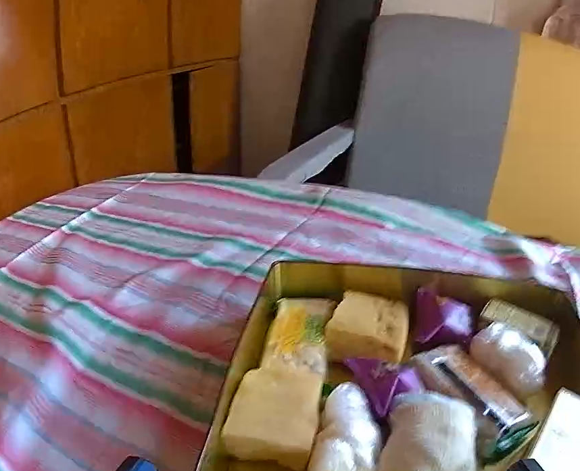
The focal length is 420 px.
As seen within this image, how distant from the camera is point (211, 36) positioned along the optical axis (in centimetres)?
121.2

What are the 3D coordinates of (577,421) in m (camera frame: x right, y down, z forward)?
(0.180, 0.106, 0.193)

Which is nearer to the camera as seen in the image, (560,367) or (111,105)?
(560,367)

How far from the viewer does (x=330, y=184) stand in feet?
3.761

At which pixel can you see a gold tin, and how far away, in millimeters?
(235, 378), 257 millimeters

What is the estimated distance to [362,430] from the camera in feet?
0.717

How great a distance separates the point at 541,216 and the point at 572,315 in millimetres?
718

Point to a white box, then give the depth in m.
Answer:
(576, 446), 0.176 m

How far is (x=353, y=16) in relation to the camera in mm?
1079

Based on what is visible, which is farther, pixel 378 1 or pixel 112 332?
pixel 378 1

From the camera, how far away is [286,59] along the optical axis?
135.9 centimetres

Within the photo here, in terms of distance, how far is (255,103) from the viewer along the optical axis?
1.469 meters

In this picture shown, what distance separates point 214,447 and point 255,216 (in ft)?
1.261

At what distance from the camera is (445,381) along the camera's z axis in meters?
0.266

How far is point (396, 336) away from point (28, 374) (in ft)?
1.037

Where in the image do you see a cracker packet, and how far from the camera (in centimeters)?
(468, 385), 26.2 centimeters

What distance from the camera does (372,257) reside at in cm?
47.0

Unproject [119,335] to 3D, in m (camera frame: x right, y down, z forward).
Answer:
(-0.160, 0.085, 0.356)

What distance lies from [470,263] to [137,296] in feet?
1.240

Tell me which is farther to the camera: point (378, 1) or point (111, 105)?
point (378, 1)
